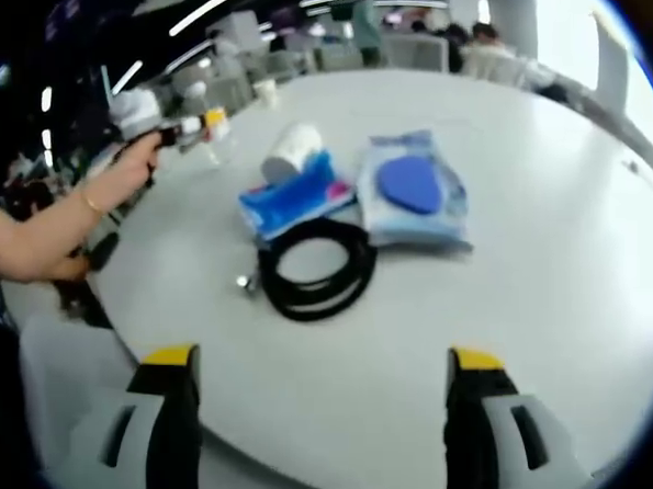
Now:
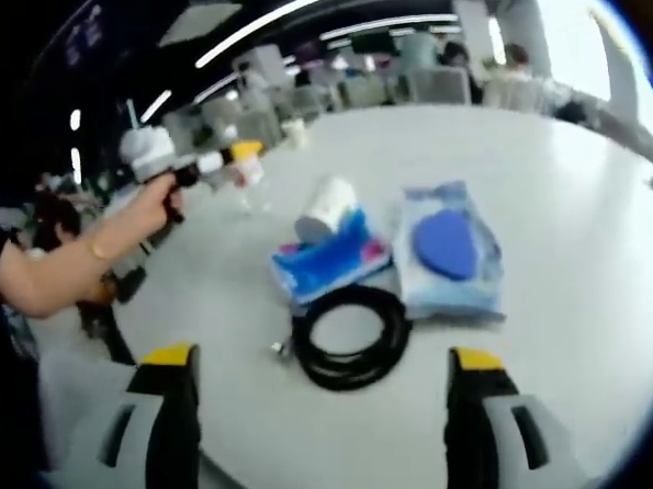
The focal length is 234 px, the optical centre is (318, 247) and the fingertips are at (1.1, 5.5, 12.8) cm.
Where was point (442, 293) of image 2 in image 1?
[406, 224]
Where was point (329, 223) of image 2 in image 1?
[294, 163]
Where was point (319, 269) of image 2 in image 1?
[285, 206]
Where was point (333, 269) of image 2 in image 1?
[298, 206]
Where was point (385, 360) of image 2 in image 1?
[352, 285]
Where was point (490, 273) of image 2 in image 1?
[454, 209]
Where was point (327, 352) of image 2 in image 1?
[293, 282]
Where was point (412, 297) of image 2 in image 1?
[375, 226]
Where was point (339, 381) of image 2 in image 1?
[306, 309]
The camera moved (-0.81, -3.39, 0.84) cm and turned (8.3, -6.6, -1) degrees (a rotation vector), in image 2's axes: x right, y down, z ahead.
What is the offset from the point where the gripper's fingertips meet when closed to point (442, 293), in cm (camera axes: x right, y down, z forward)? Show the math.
Match in image 1: (406, 224)
Lens distortion: too large to triangulate
Depth by eye ≈ 19.3 cm
Right of the camera ≈ 11.5 cm
Down from the camera ≈ 4.3 cm
From the fingertips = (right, down, depth) - fingertips = (11.5, 4.3, 19.3) - (1.1, 5.5, 12.8) = (10.4, -1.2, 6.5) cm
If I closed now, would that point be between the fingertips? no
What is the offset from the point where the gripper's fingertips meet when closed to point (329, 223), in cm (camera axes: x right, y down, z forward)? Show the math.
Match in image 1: (294, 163)
Lens distortion: too large to triangulate
Depth by eye ≈ 26.2 cm
Right of the camera = (x - centre x) × depth / focal length = (329 - 318) × 26.2 / 234 = 1.2 cm
Down from the camera = (y - centre y) × depth / focal length = (223 - 247) × 26.2 / 234 = -2.7 cm
From the fingertips = (right, down, depth) - fingertips = (1.2, -2.7, 26.2) - (1.1, 5.5, 12.8) = (0.1, -8.2, 13.4) cm
If I closed now, would that point be between the fingertips? no
